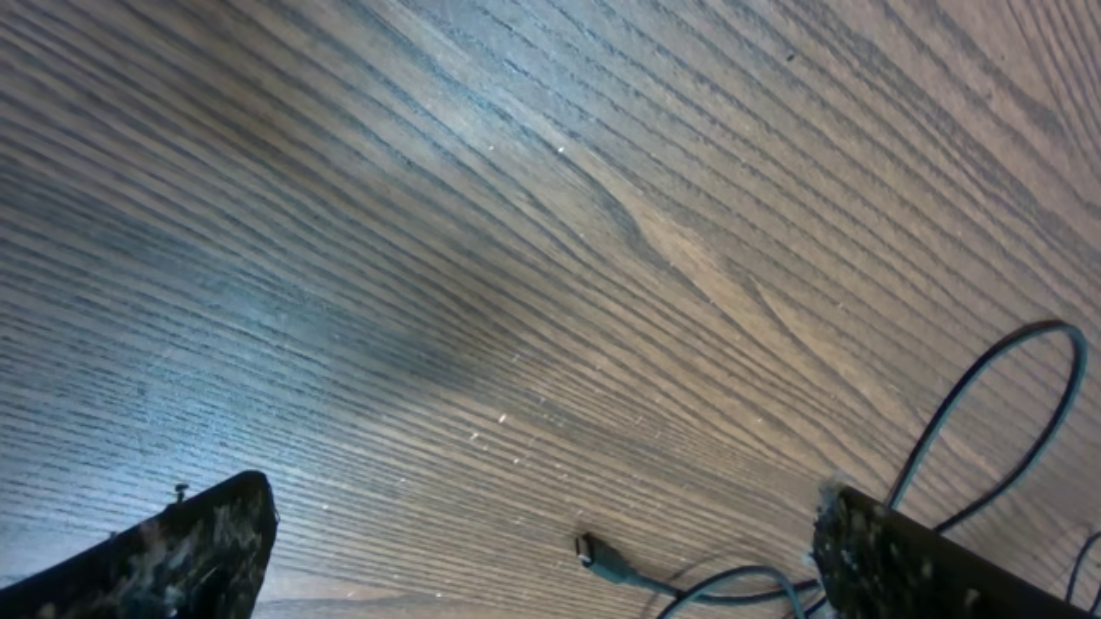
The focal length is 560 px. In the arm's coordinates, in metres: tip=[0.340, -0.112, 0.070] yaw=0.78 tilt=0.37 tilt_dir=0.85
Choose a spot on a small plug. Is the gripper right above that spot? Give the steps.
Small plug: at (597, 556)
Going straight down, the gripper lands at: (450, 318)
Gap right in the picture ≈ 0.054 m
Gap up in the picture ≈ -0.116 m
Picture right, in the arm's axes = (cos(yaw), sin(yaw)) = (cos(0.78), sin(0.78)) = (0.711, 0.703)
Picture up, in the arm's axes = (-sin(yaw), cos(yaw)) = (-0.703, 0.711)
Move = gap right × picture right + gap up × picture up = 0.054 × (0.711, 0.703) + (-0.116) × (-0.703, 0.711) = (0.120, -0.045) m
Target = tip + move = (0.340, -0.112) + (0.120, -0.045) = (0.460, -0.157) m
Length of the move = √(0.120² + (-0.045)²) = 0.128 m
Lined up (within 0.02 m)? 0.128 ≥ 0.02, so no
